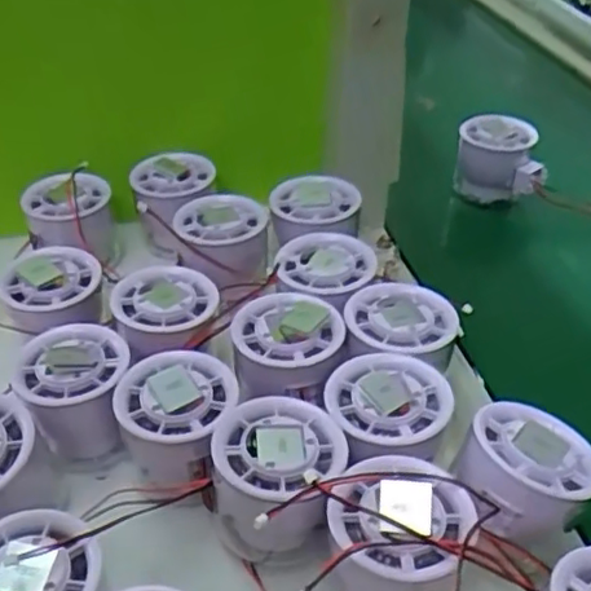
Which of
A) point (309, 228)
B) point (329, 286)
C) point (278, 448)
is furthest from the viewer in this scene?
point (309, 228)

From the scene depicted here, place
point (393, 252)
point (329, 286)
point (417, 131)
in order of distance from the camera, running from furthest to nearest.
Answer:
1. point (417, 131)
2. point (393, 252)
3. point (329, 286)

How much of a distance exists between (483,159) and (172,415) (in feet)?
1.24

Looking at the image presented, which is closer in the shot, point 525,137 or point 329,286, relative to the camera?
point 329,286

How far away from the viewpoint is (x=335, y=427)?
1.125 ft

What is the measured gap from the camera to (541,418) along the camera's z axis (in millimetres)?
350

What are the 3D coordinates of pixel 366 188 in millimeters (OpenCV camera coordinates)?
(54, -81, 590)

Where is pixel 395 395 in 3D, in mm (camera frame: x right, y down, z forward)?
(45, 46, 354)

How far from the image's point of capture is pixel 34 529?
29.7 cm

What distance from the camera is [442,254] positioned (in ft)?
2.29

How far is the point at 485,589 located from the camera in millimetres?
333

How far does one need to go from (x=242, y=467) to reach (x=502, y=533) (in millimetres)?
114

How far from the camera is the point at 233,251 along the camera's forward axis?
0.46m

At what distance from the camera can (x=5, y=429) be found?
0.34 m

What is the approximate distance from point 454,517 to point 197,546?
0.395 feet

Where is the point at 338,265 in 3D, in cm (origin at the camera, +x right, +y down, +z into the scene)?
(2.4, -1.7, 44.1)

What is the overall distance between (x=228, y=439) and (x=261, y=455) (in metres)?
0.02

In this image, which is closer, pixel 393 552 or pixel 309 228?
pixel 393 552

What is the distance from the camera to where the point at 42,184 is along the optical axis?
490mm

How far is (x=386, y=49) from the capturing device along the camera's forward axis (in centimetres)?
51.5

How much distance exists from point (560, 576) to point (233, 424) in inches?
5.69

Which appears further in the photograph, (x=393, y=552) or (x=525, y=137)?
(x=525, y=137)

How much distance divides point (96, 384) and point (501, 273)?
0.40 m
